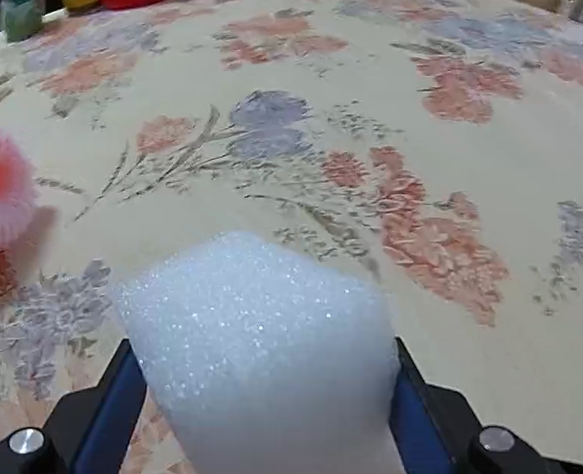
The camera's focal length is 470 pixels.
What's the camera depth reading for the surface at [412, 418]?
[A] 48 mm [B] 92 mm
B
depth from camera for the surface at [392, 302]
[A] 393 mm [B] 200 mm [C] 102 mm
B
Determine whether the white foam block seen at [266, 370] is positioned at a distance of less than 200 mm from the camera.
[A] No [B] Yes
B
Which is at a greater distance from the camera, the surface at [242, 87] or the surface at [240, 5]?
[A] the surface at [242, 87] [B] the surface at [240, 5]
B
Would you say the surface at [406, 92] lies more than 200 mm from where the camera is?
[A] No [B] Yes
B
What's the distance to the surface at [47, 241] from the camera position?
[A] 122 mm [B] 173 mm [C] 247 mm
C
